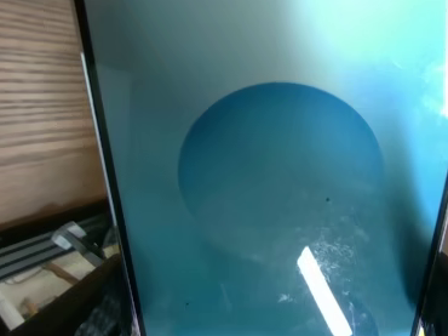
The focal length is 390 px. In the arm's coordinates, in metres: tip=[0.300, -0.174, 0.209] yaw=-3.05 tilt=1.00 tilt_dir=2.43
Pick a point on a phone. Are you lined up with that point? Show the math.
Phone: at (285, 34)
Spot straight below the gripper: (272, 273)
Error right in the picture: about 0.026 m
Error up in the picture: about 0.046 m
Picture right, in the arm's axes = (cos(yaw), sin(yaw)) = (cos(-3.05), sin(-3.05)) = (-0.996, -0.091)
Picture up, in the arm's axes = (-sin(yaw), cos(yaw)) = (0.091, -0.996)
Move = error right * picture right + error up * picture up = 0.026 * (-0.996, -0.091) + 0.046 * (0.091, -0.996) = (-0.022, -0.048) m
Goal = tip + move = (0.300, -0.174) + (-0.022, -0.048) = (0.278, -0.222) m
Length of the move = sqrt((-0.022)^2 + (-0.048)^2) = 0.053 m
Lined up (within 0.02 m)? 0.053 >= 0.02, so no
